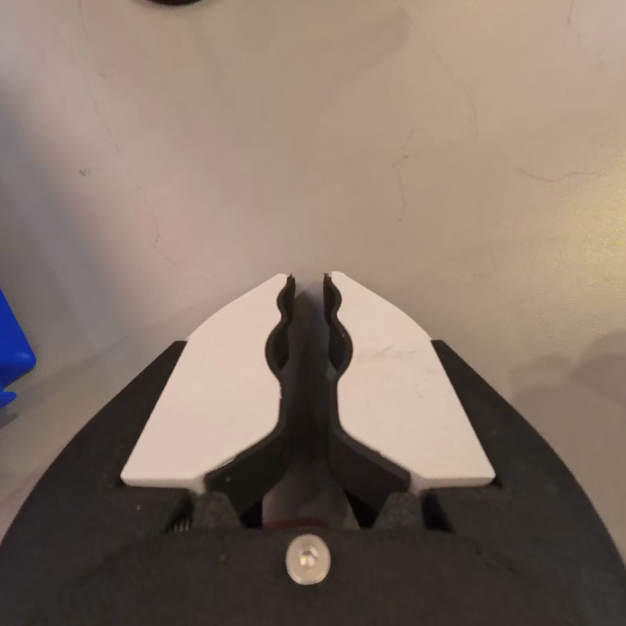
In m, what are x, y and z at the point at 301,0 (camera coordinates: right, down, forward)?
(-0.005, -0.148, 0.169)

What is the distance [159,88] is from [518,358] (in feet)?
0.638

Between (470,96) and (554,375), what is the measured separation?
12.1 centimetres

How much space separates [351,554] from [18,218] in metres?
0.191

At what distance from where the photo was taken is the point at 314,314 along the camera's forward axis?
14.5cm

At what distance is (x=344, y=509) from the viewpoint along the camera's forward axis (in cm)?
13.3

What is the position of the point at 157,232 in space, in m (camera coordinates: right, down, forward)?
(-0.067, -0.035, 0.155)

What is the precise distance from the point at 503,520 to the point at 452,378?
3.1 centimetres

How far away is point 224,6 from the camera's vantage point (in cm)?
17.2

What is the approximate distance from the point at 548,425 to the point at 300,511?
3.77 inches

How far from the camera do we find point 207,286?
0.492 ft

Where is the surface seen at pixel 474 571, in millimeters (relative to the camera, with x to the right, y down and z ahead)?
(21, 34, 48)

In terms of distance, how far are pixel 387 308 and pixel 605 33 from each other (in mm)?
168

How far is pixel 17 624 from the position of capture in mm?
47

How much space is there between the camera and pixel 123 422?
0.072 meters

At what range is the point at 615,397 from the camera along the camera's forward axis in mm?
133

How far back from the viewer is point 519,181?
14.8cm

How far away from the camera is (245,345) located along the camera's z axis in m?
0.092
